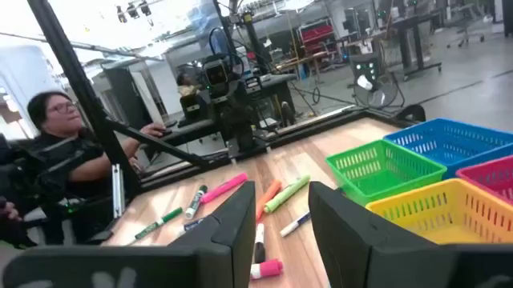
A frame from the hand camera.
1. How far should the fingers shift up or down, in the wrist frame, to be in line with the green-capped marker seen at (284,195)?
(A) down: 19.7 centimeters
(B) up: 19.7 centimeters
A
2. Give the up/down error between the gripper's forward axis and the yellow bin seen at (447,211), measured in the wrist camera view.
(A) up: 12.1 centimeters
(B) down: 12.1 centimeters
B
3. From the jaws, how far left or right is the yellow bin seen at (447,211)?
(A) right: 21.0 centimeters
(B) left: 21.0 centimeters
A
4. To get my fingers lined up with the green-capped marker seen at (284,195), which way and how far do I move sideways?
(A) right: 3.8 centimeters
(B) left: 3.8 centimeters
A
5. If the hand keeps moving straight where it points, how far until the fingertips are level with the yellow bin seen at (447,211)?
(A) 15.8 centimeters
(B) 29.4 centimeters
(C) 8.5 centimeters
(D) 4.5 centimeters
A
